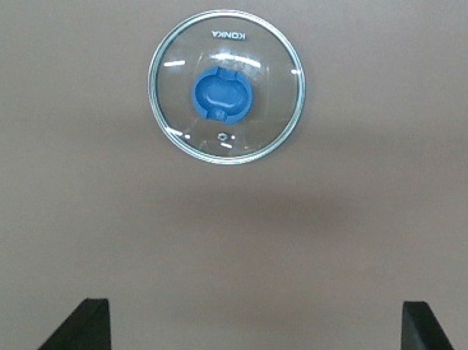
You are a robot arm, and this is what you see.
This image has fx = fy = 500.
How far forward until the jaws are level with the blue knob located at (222, 89)?
A) 35.8 cm
B) 86.4 cm
C) 55.6 cm
D) 134.1 cm
A
Left or right of the claw is the blue knob located at (222, 89)?
A) left
B) right
A
Find the gripper-frame vertical offset from the pointing axis to the blue knob located at (222, 89).
A) down 6.7 cm
B) up 6.7 cm
B
